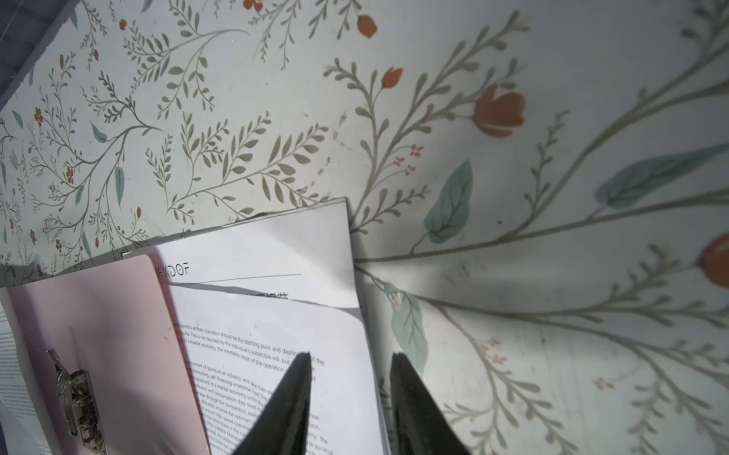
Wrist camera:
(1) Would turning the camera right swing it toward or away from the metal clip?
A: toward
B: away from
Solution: B
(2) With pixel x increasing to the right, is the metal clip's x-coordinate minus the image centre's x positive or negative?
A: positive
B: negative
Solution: B
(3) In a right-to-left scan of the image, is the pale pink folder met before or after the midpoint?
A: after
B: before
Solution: A
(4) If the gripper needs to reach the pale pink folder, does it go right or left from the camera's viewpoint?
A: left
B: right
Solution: A
